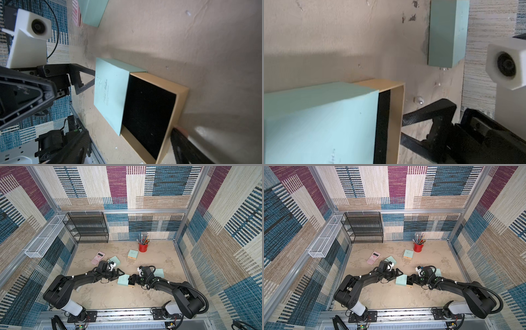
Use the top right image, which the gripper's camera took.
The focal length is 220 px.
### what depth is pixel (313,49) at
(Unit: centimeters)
Its depth is about 13.9 cm.

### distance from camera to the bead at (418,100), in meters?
0.326 m or so.

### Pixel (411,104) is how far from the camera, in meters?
Looks like 0.310 m.

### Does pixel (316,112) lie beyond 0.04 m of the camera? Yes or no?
Yes

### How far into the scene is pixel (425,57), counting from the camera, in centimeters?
Roughly 33.7 cm.

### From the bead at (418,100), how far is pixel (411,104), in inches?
I get 0.8 in.

